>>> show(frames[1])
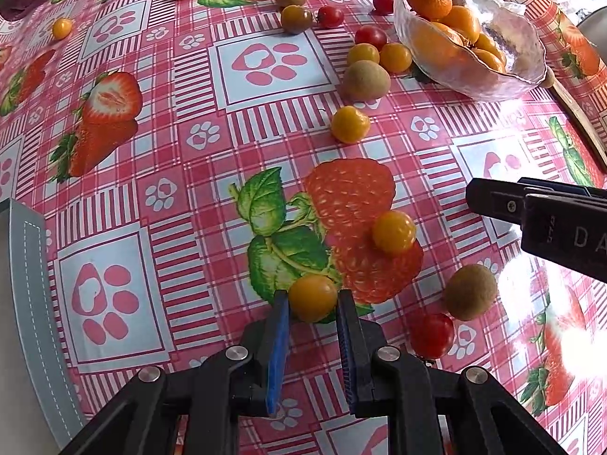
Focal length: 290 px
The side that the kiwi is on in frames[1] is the right.
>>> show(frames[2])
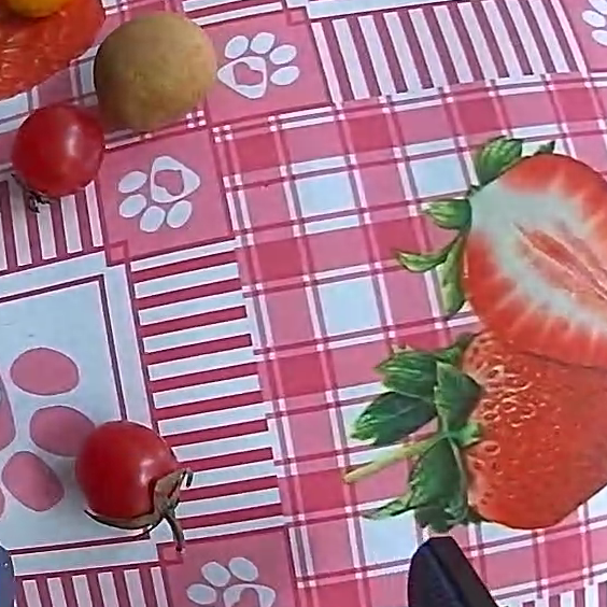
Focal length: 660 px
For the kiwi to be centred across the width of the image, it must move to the right.
